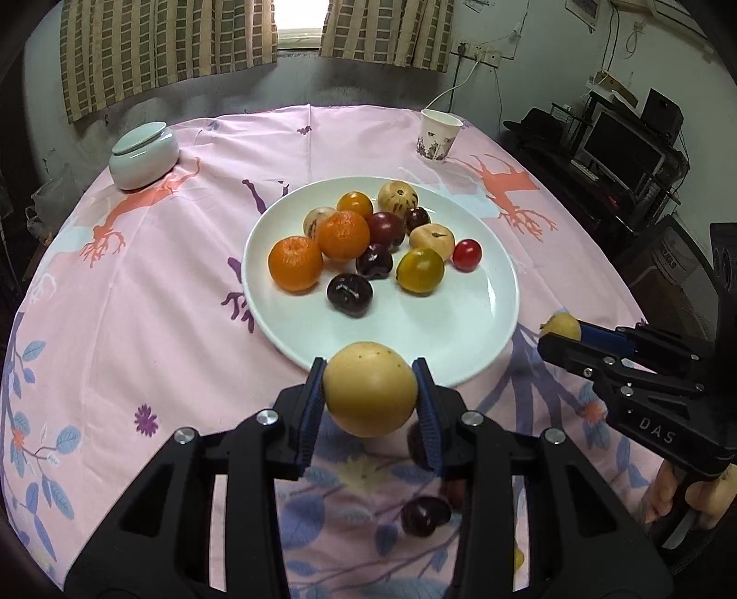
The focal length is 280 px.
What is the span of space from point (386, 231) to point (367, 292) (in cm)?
7.0

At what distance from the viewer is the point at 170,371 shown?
0.184 meters

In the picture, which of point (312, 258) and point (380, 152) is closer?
point (312, 258)

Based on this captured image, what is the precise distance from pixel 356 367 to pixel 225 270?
209 mm

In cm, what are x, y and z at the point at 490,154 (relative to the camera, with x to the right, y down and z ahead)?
(24.5, -27.7, 48.3)

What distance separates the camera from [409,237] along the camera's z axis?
274 mm

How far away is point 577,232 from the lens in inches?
14.43

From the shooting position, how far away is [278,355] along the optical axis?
8.24 inches

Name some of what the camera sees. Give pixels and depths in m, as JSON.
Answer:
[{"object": "large pale yellow fruit", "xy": [369, 390], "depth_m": 0.092}, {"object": "paper cup", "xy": [438, 135], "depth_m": 0.393}, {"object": "dark plum", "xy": [424, 515], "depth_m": 0.131}, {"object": "red tomato", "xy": [466, 255], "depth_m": 0.269}, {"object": "lidded pale green jar", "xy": [143, 154], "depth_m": 0.300}]

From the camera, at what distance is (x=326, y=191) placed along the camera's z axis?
306 millimetres

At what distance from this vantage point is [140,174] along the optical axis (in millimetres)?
315

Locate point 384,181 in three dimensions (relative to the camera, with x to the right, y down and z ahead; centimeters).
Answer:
(2.0, -13.5, 32.8)

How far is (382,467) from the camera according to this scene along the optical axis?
6.64 inches

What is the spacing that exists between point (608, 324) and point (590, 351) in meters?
0.235

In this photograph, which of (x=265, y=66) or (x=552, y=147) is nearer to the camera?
(x=265, y=66)

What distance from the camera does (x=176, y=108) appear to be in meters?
0.733

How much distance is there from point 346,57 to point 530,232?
2.841ft
